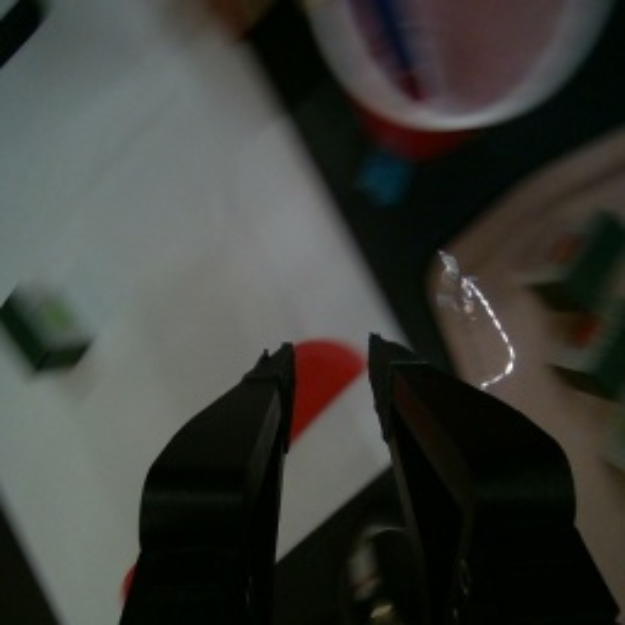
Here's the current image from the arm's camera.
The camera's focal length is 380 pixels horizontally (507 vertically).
(1) Give me the depth of the surface at (169, 472). A rough figure will do.
Solution: Roughly 7 centimeters
(2) Which object lies further away from the lens, the surface at (340, 570) or the surface at (577, 552)?
Solution: The surface at (340, 570)
(3) When you look at this picture and think about how far things are from the camera, which would you say is nearer, the surface at (133, 406) or the surface at (460, 479)?
Solution: The surface at (460, 479)
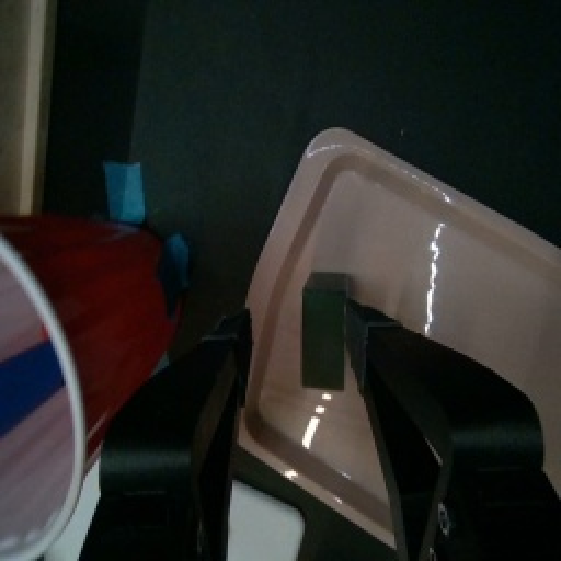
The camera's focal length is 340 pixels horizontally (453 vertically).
(4) Give me the depth of the surface at (185, 454). A rough figure will do.
Solution: Roughly 7 centimeters
(5) When you look at this picture and think about how far things are from the camera, which would you say is nearer, the surface at (535, 207) or the surface at (509, 441)?
Solution: The surface at (509, 441)
